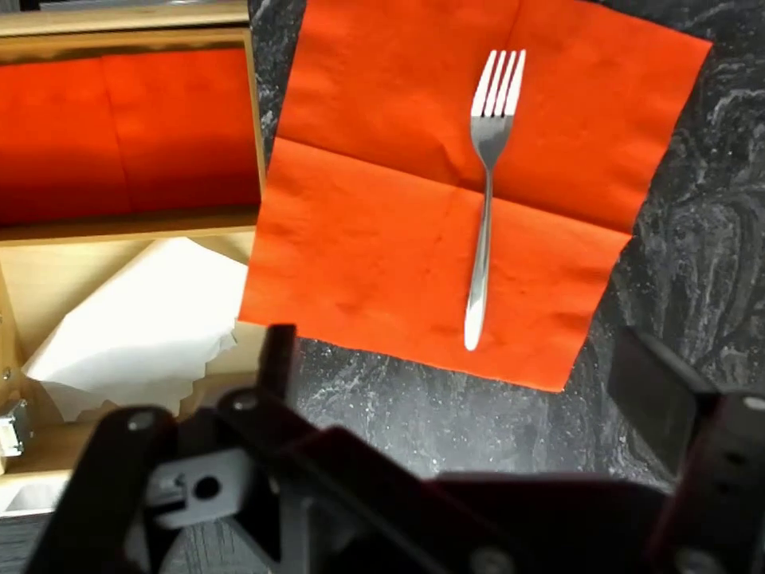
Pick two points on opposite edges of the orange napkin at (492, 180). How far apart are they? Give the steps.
True span ≈ 23.8 cm
Edge pixels: (278, 132), (635, 213)
Apparent span = √((635 - 278)² + (213 - 132)²) = 366 px
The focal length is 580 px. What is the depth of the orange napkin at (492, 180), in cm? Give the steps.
Depth = focal length × true span / apparent span = 580 × 23.8 / 366 = 37.7 cm
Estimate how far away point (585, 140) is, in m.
0.368
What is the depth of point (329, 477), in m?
0.087
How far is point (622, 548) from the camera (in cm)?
8.2
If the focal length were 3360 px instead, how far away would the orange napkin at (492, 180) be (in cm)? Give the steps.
Depth = focal length × true span / apparent span = 3360 × 23.8 / 366 = 218.5 cm
